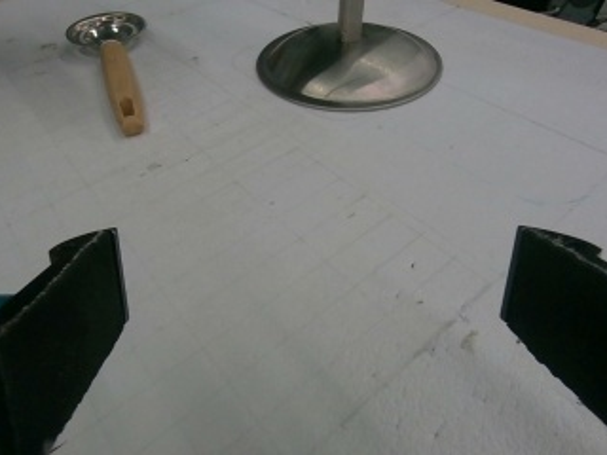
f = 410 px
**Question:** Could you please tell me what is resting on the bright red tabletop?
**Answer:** The tabletop is actually white.

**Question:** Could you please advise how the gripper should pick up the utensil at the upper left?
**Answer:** Please grip it gently around the middle of its handle, keeping clear of the rounded head.

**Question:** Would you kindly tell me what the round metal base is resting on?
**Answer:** It is on the table surface.

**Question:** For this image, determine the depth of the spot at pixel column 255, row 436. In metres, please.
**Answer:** ~0.15 m

